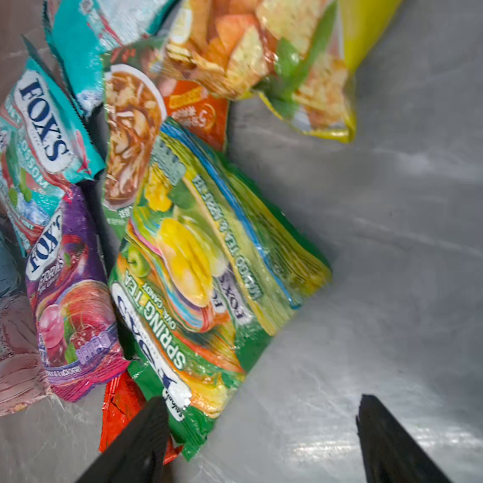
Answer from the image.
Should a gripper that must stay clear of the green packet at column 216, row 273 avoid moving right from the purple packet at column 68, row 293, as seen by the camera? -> yes
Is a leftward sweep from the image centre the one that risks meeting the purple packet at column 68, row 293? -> yes
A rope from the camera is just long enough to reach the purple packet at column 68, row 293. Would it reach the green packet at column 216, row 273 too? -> yes
